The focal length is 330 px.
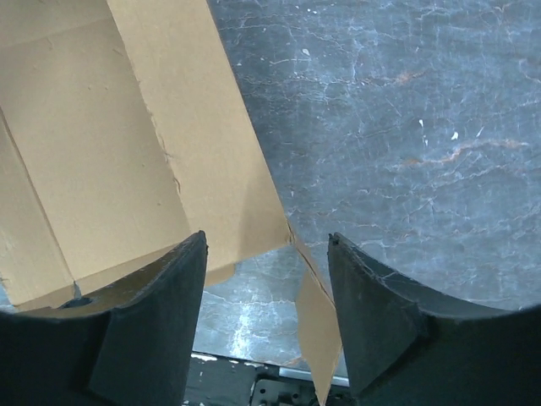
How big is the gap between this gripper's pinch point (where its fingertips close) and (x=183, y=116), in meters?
0.10

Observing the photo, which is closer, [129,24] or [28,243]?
[129,24]

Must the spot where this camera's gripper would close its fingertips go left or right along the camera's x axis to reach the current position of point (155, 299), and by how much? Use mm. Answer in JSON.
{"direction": "left", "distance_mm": 27}

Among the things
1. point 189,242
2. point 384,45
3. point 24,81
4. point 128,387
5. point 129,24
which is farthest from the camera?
point 384,45

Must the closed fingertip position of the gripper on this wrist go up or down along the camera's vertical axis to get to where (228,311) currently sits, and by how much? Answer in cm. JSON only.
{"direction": "down", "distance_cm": 10.8}

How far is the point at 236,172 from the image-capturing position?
0.21m

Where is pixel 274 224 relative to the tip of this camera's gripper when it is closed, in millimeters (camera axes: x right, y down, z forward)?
(4, -4, 59)

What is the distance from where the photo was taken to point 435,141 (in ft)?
1.31

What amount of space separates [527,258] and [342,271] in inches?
17.26

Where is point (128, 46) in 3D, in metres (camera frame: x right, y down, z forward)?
(-0.087, -0.097, 0.201)

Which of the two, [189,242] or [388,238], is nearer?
[189,242]

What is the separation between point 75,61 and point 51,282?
0.782 feet

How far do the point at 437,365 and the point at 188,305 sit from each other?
8.2cm

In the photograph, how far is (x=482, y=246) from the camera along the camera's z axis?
1.366 feet

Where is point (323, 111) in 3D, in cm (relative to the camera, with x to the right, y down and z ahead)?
(6.1, -10.7, 38.0)

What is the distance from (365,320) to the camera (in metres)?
0.09

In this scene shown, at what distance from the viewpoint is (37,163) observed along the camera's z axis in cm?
34.6

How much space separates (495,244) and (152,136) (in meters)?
0.44

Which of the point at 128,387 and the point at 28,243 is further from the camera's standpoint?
the point at 28,243

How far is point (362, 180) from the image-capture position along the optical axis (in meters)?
0.39

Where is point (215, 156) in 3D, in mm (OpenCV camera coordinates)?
(-34, -29, 205)

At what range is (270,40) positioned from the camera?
368mm

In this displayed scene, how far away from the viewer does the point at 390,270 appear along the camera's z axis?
0.329 ft

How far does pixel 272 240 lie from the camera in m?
0.21

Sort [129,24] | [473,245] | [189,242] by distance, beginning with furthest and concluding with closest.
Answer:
1. [473,245]
2. [129,24]
3. [189,242]

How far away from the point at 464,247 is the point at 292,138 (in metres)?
0.26

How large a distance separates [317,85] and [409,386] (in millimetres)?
355
